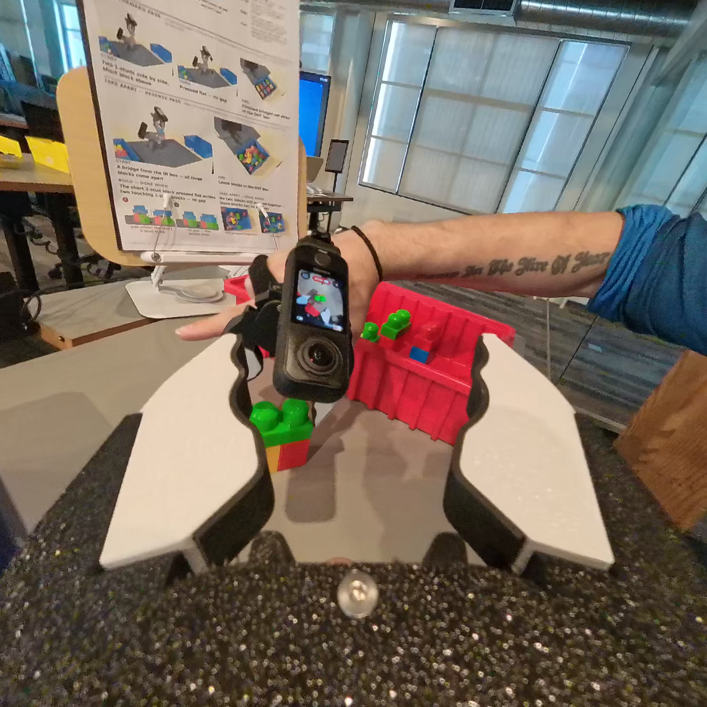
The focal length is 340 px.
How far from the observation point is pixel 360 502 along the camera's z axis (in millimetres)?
348

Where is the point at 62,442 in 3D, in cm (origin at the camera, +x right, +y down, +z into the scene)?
(-28.6, 8.8, 34.3)

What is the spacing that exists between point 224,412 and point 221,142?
0.588 m

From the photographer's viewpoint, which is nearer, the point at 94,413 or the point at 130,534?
the point at 130,534

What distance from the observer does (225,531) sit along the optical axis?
6.5 cm

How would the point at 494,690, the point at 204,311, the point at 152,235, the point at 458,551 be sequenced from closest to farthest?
the point at 494,690, the point at 458,551, the point at 152,235, the point at 204,311

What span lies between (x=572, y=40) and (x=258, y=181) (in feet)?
17.905

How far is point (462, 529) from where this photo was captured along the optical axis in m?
0.071

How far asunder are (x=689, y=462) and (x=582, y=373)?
233.1 centimetres

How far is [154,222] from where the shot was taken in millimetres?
504

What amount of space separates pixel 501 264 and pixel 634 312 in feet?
0.464

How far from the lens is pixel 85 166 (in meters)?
0.448

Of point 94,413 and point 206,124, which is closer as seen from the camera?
point 94,413

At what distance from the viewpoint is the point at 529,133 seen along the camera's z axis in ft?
14.523

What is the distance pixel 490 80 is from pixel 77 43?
223.37 inches

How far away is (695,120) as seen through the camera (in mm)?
3509

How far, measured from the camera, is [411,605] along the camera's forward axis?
0.047m

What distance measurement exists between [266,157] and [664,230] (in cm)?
55.5

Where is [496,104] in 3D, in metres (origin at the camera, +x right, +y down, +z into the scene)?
(1.889, -3.267, 4.481)

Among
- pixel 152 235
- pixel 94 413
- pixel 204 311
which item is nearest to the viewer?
pixel 94 413

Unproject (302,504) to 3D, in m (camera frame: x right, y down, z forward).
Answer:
(-0.049, 0.148, 0.334)

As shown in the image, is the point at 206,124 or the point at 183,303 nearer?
the point at 206,124

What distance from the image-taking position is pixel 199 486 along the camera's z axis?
0.068 m
